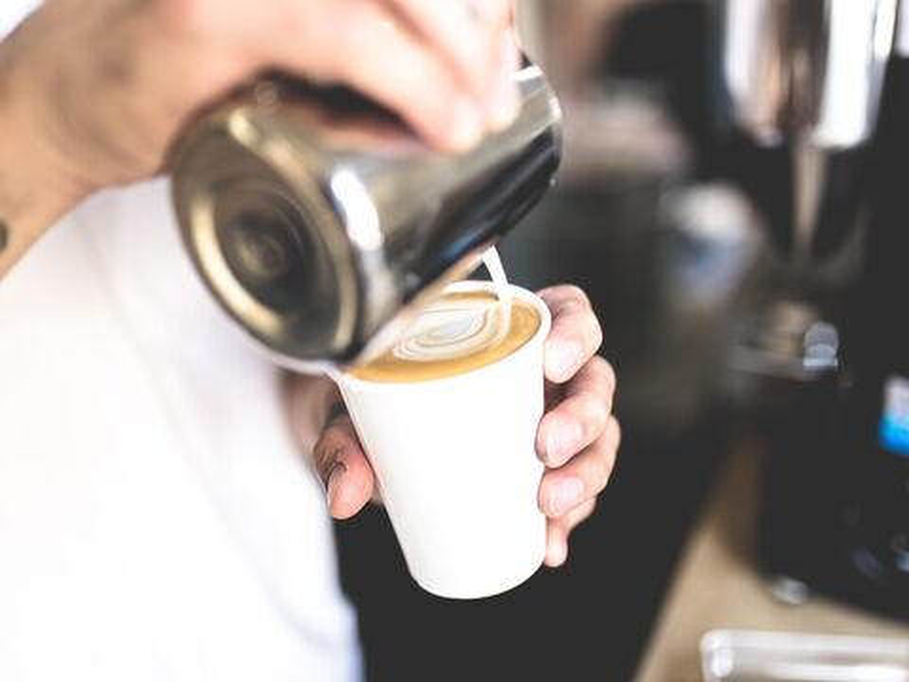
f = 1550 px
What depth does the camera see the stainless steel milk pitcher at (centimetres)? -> I'd say 45.1cm.
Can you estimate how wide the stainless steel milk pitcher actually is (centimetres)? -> roughly 7.9cm
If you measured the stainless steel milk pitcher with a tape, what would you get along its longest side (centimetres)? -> About 11.3cm.
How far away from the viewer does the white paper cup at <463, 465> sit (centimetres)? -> Maybe 55.6cm.
